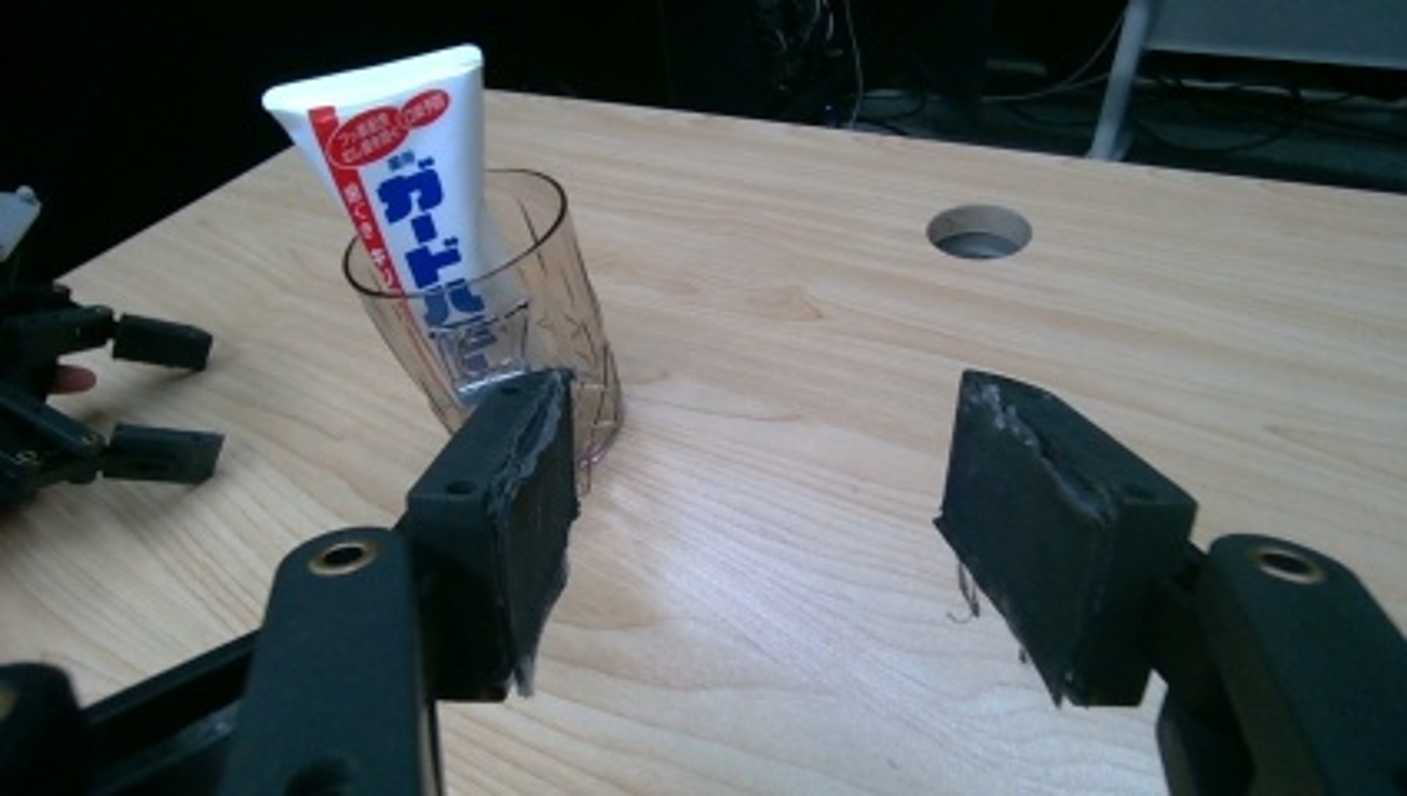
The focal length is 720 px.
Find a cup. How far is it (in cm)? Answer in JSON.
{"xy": [535, 330], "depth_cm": 23.8}
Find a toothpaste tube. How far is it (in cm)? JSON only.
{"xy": [383, 124], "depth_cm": 20.0}
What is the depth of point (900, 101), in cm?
183.9
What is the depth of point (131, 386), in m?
0.385
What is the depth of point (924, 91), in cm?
185.5
